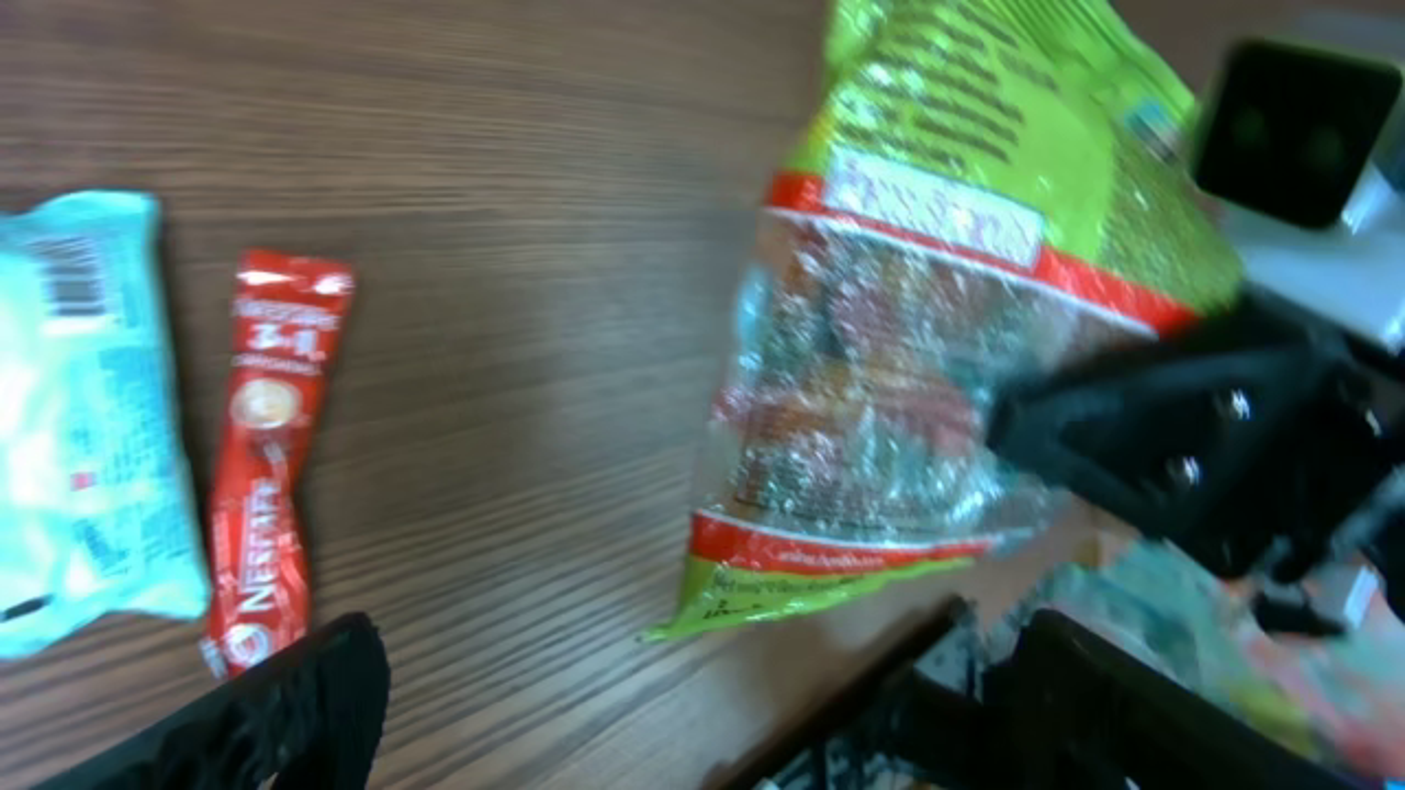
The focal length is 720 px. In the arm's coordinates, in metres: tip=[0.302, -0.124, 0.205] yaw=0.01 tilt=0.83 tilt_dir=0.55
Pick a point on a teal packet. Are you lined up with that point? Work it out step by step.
Teal packet: at (99, 527)
Going straight down, the gripper lands at: (293, 460)
Error right in the image ≈ -0.054 m
Error up in the image ≈ -0.012 m
Image right, in the arm's axes = (cos(yaw), sin(yaw)) = (cos(0.01), sin(0.01)) = (1.000, 0.010)
Image up, in the arm's axes = (-sin(yaw), cos(yaw)) = (-0.010, 1.000)
Move = error right × image right + error up × image up = -0.054 × (1.000, 0.010) + (-0.012) × (-0.010, 1.000) = (-0.054, -0.013) m
Target = tip + move = (0.302, -0.124) + (-0.054, -0.013) = (0.248, -0.137) m
Length of the move = √((-0.054)² + (-0.013)²) = 0.056 m
Lined up (within 0.02 m)? 0.056 ≥ 0.02, so no
